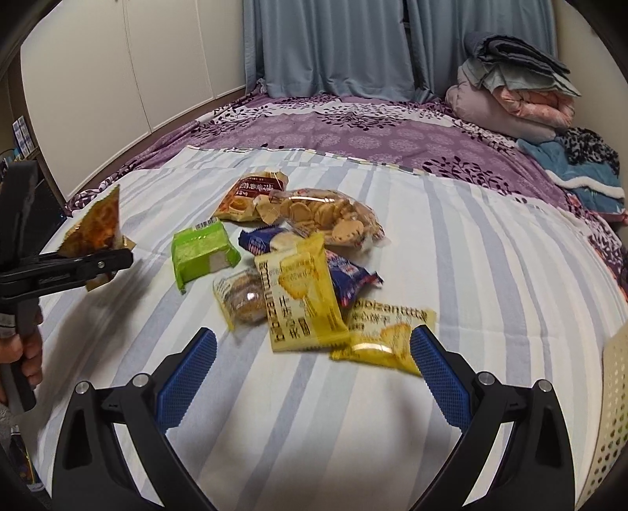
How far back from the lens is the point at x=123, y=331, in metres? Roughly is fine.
I'd say 0.17 m.
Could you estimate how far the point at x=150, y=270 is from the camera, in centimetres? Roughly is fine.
It's roughly 23 cm from the lens.
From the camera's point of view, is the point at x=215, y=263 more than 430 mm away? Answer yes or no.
no
